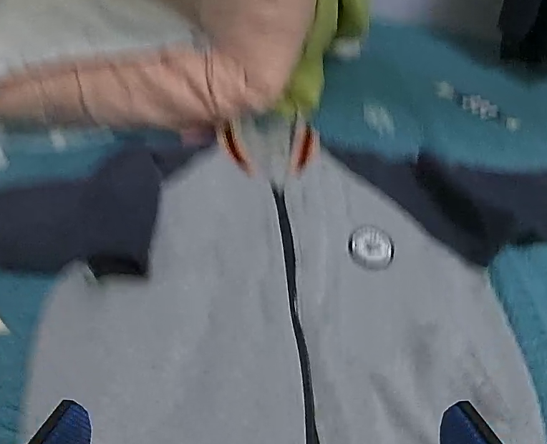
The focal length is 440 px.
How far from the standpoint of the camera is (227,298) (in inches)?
16.12

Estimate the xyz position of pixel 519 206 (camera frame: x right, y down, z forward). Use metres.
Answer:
(0.334, -0.031, 0.535)

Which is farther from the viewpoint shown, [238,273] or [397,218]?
[397,218]

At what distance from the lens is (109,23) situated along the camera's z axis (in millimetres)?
516

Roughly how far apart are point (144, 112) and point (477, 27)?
1033 mm

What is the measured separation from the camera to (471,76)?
2.883ft

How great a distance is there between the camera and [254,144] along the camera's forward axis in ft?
1.94

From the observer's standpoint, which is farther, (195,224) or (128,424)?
(195,224)

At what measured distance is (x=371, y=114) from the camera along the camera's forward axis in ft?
2.28

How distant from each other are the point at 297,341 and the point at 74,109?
0.42 metres

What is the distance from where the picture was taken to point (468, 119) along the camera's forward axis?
0.72 m

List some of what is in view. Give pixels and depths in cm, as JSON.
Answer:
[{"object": "grey zip jacket", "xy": [223, 365], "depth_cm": 35.6}]

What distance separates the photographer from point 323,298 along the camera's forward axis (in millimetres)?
419

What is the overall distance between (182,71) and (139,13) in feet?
0.34

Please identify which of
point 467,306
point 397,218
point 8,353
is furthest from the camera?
point 397,218

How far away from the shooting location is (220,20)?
52.6 cm

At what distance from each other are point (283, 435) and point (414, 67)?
0.80m

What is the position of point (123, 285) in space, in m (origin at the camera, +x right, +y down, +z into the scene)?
(-0.146, 0.060, 0.408)
